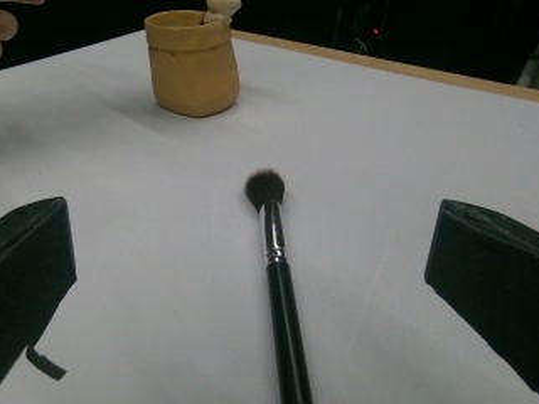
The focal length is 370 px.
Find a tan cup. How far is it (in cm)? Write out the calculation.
Position in the image: (192, 56)
Opposite edges: (152, 68), (235, 57)
Apparent span = √((235 − 152)² + (68 − 57)²) = 84 px
Physical span ≈ 7.6 cm
Depth = focal length × physical span ÷ apparent span = 370 × 7.6 ÷ 84 = 33.5 cm
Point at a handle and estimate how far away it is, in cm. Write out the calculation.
Position in the image: (293, 379)
Opposite edges: (274, 335), (301, 332)
Apparent span = √((301 − 274)² + (335 − 332)²) = 27 px
Physical span ≈ 1.1 cm
Depth = focal length × physical span ÷ apparent span = 370 × 1.1 ÷ 27 = 15.1 cm
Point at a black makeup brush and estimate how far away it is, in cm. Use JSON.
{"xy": [263, 186], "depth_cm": 22.5}
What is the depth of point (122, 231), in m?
0.222
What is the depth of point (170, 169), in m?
0.274
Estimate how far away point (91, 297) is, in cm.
18.5
